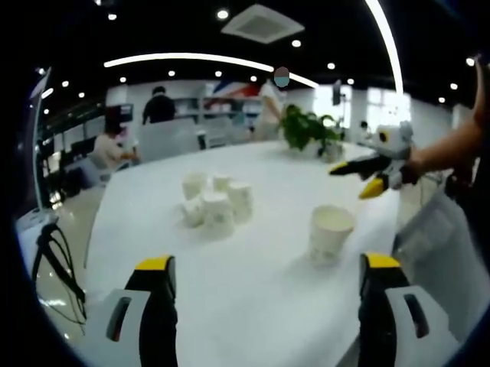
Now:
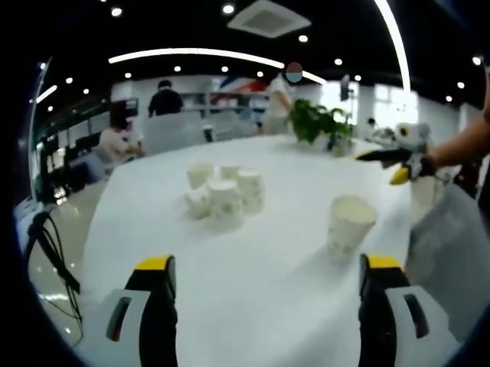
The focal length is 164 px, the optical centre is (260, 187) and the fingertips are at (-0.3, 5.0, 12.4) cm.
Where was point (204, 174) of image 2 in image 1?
[198, 185]
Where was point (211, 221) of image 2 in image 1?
[205, 229]
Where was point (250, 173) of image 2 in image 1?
[240, 185]
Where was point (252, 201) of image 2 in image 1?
[242, 211]
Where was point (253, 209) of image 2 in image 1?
[243, 217]
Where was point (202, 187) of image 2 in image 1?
[196, 198]
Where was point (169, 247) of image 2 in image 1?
[167, 251]
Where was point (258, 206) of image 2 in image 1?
[248, 215]
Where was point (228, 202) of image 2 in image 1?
[220, 213]
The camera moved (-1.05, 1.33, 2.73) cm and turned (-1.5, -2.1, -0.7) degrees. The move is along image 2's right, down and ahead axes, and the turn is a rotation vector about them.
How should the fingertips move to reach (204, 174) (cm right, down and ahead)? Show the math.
Match in image 1: (198, 185)
Lens distortion: small
With the camera's turn undone = (198, 185) rotated by (1.5, 2.1, 0.7) degrees = (205, 180)
Disparity in y = 180 - 174 = 6 px, too small to triangulate
Depth by eye ≈ 35.1 cm
Right of the camera ≈ -12.5 cm
Down from the camera ≈ -2.9 cm
Offset = (right, down, depth) - fingertips = (-12.5, -2.9, 35.1) - (-0.3, 5.0, 12.4) = (-12.2, -7.9, 22.7) cm
Between the fingers? no
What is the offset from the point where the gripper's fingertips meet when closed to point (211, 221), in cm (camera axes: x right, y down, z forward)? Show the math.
Match in image 1: (205, 229)
Lens distortion: small
With the camera's turn undone = (205, 229) rotated by (1.5, 2.1, 0.7) degrees = (211, 223)
Disparity in y = 223 - 221 = 2 px, too small to triangulate
Depth by eye ≈ 31.7 cm
Right of the camera ≈ -9.9 cm
Down from the camera ≈ 6.9 cm
Offset = (right, down, depth) - fingertips = (-9.9, 6.9, 31.7) - (-0.3, 5.0, 12.4) = (-9.6, 1.9, 19.3) cm
Between the fingers? no
